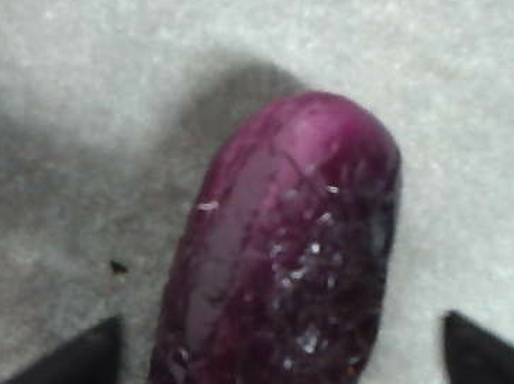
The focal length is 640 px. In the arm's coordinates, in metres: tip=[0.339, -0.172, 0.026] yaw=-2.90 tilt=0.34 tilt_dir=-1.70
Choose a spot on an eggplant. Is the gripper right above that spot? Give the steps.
Eggplant: at (272, 315)
Where the gripper would land: (282, 334)
Error right in the picture ≈ -0.004 m
Error up in the picture ≈ 0.008 m
Picture right, in the arm's axes = (cos(yaw), sin(yaw)) = (cos(-2.90), sin(-2.90)) = (-0.971, -0.239)
Picture up, in the arm's axes = (-sin(yaw), cos(yaw)) = (0.239, -0.971)
Move = error right * picture right + error up * picture up = -0.004 * (-0.971, -0.239) + 0.008 * (0.239, -0.971) = (0.006, -0.007) m
New position = tip + move = (0.339, -0.172) + (0.006, -0.007) = (0.345, -0.179) m
Length of the move = sqrt(0.006^2 + (-0.007)^2) = 0.009 m
Lined up (within 0.02 m)? 0.009 < 0.02, so yes
